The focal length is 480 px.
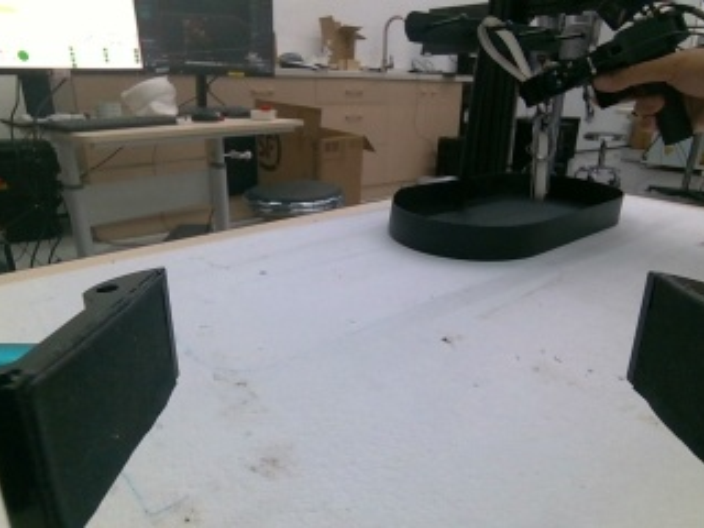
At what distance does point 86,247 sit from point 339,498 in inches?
69.18

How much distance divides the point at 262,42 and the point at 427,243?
178.7cm

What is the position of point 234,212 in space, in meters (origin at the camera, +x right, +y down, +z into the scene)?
(-0.589, -0.258, 2.396)

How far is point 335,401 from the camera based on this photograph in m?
0.218

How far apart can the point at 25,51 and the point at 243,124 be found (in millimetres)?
625

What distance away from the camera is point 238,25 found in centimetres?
181.6

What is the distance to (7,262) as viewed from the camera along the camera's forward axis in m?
1.392

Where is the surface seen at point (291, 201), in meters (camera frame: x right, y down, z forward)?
(-0.172, -0.178, 1.364)

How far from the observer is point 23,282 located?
338mm

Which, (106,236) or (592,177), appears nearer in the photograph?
(106,236)

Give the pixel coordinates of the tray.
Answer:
[502, 221]

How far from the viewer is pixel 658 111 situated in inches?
16.84

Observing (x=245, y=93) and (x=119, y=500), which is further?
(x=245, y=93)

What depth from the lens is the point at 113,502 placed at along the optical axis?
0.537 feet

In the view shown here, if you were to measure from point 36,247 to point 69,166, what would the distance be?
37.18 inches

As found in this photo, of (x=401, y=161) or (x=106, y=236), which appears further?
(x=401, y=161)

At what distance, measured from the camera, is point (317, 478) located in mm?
175

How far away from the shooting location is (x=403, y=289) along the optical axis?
1.103ft
